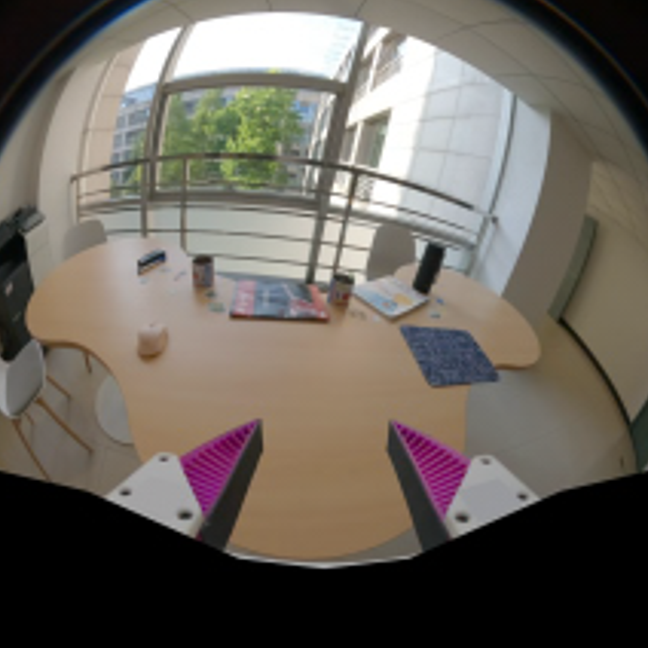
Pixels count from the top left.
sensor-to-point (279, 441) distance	43.6 cm.
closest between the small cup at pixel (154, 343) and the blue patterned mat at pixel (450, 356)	The small cup.
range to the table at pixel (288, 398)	52.0 cm.
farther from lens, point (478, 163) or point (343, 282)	Point (478, 163).
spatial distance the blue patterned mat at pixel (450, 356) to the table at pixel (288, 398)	50.2 cm.
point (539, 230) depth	157.8 cm.
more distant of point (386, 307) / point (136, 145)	Point (136, 145).
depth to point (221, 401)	47.6 cm.
